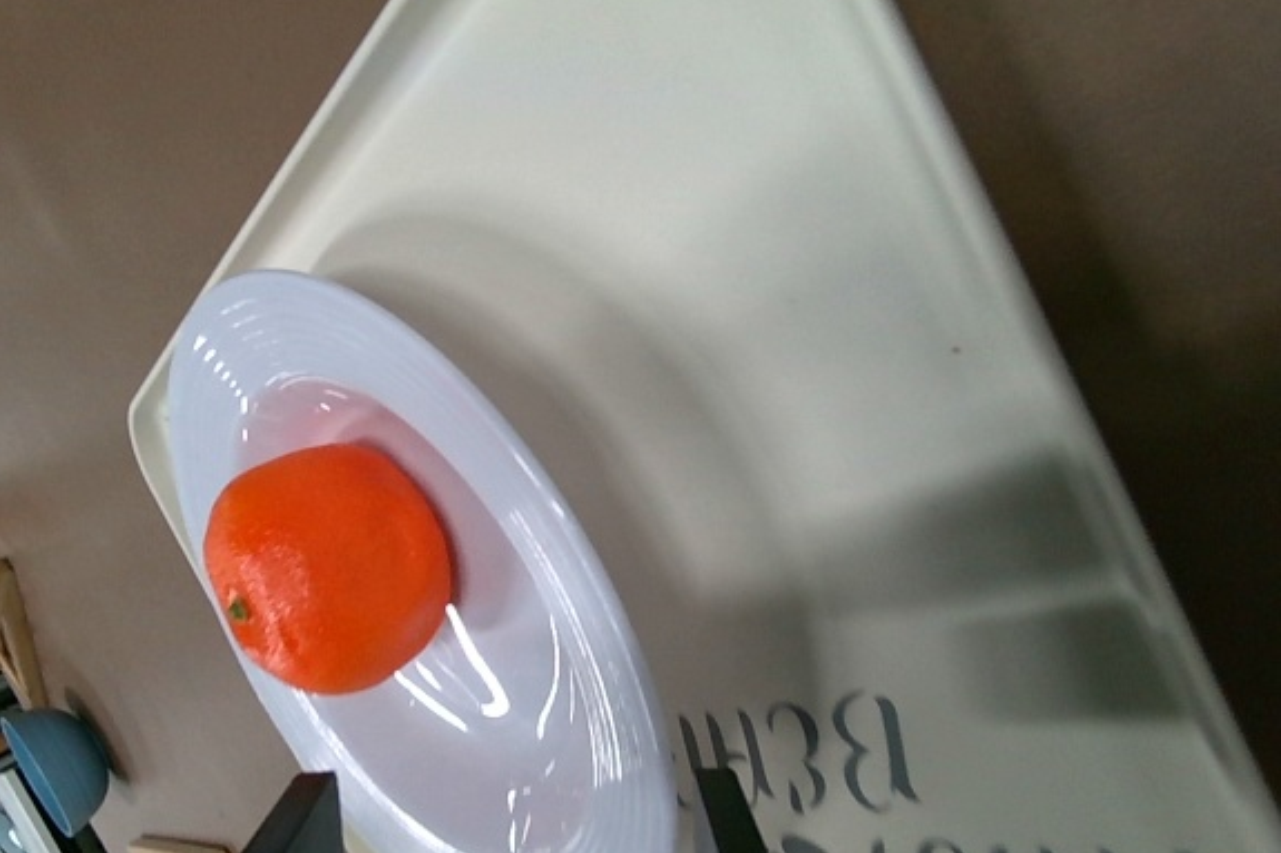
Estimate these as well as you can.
Would a gripper nudging the orange @ x=328, y=548 straight to the image's closest side edge push it left or right? Return JSON.
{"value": "left"}
With columns numbered from the right edge, is the column shift that would bring the orange @ x=328, y=548 to the centre positive or negative? Return JSON.
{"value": "negative"}
